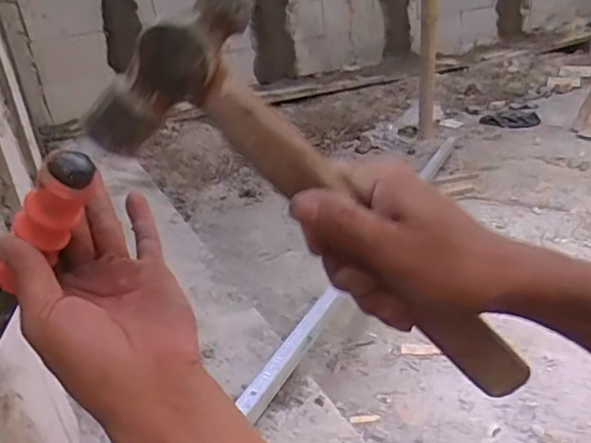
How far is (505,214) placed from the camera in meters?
1.71

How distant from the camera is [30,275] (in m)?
0.33

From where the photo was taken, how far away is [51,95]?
269.5 cm

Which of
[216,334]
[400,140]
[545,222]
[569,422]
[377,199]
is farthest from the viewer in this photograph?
[400,140]

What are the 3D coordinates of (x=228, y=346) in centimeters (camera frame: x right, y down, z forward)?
(-13.6, 25.5, 117.6)

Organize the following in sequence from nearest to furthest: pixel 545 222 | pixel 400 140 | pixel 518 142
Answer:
pixel 545 222 < pixel 518 142 < pixel 400 140

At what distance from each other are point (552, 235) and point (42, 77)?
2286 millimetres

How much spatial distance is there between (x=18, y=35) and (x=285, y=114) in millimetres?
1221

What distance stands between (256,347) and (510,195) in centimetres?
104.0

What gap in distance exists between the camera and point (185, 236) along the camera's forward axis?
1.67 meters

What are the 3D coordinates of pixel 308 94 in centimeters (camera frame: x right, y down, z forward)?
(6.9, -63.9, 287.0)

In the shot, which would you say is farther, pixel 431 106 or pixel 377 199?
pixel 431 106

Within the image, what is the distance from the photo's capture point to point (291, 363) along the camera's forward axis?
997 millimetres

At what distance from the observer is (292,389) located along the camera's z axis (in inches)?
41.21

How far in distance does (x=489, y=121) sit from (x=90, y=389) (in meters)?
2.42

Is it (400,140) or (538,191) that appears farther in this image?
(400,140)

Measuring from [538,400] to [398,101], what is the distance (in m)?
1.92

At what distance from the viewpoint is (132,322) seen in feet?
1.09

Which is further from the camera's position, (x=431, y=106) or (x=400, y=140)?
(x=431, y=106)

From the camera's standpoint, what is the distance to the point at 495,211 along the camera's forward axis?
5.679 ft

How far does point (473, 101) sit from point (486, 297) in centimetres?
268.7

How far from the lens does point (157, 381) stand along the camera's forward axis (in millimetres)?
307

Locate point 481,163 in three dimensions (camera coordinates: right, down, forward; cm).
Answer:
(66.3, -20.6, 200.1)
